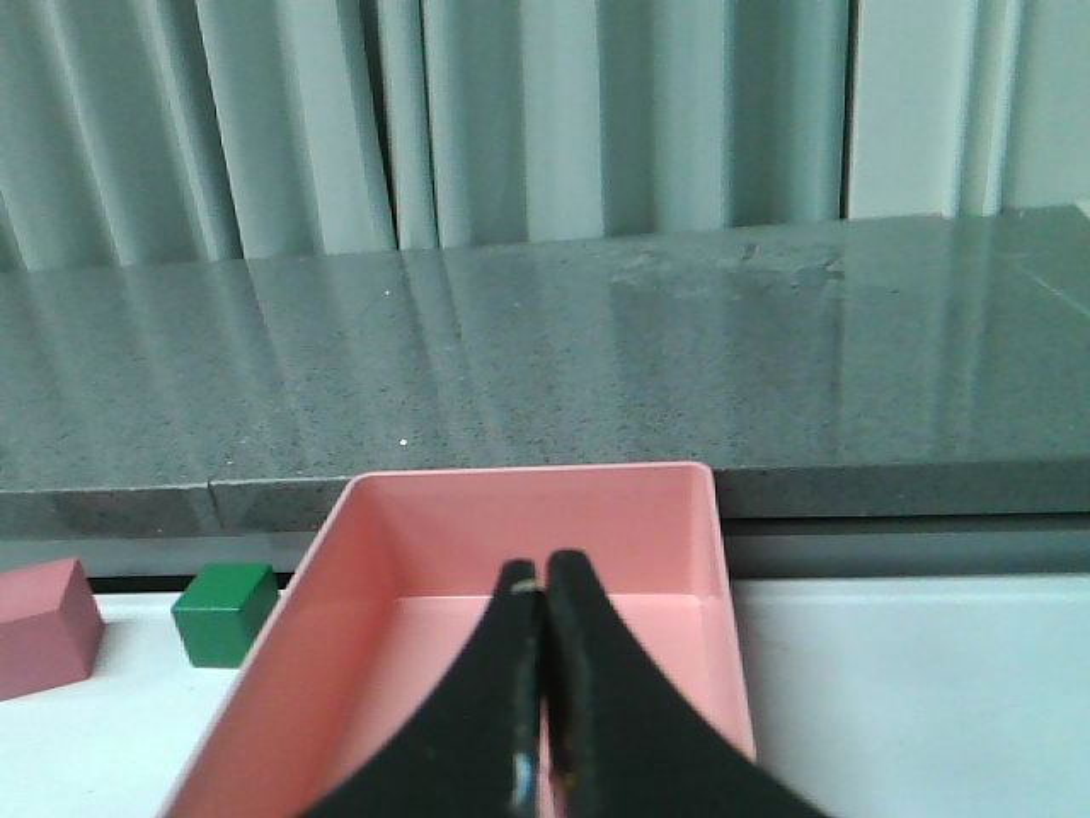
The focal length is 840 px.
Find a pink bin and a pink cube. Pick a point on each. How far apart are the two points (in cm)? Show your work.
Pink bin: pixel (384, 600), depth: about 57.9 cm
Pink cube: pixel (51, 621), depth: about 54.3 cm
Difference across the image: about 20.6 cm
Depth difference = 57.9 - 54.3 = 3.6 cm
Straight-line distance = sqrt(difference across the image^2 + depth difference^2) = sqrt(20.6^2 + 3.6^2) = 20.9 cm
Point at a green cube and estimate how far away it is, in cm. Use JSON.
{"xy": [225, 605], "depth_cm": 54.2}
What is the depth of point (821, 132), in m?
1.048
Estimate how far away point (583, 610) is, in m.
0.095
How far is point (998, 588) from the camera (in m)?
0.561
